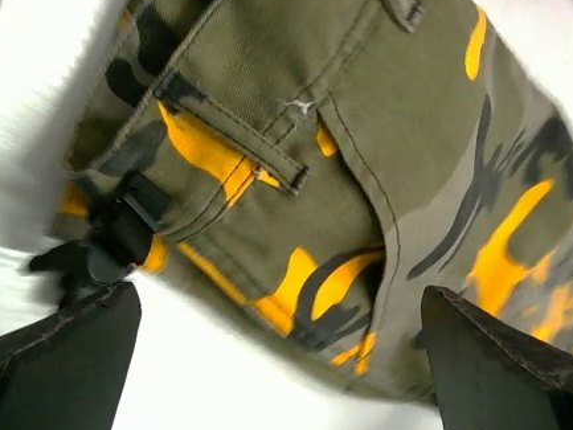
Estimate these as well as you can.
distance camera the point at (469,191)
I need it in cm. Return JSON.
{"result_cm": 26.4}
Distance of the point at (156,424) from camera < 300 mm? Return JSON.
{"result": true}
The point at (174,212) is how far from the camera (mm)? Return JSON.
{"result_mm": 162}
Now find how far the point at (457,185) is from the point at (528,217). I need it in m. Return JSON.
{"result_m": 0.161}
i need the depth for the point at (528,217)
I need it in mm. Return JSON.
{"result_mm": 378}
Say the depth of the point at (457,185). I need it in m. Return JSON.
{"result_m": 0.249}
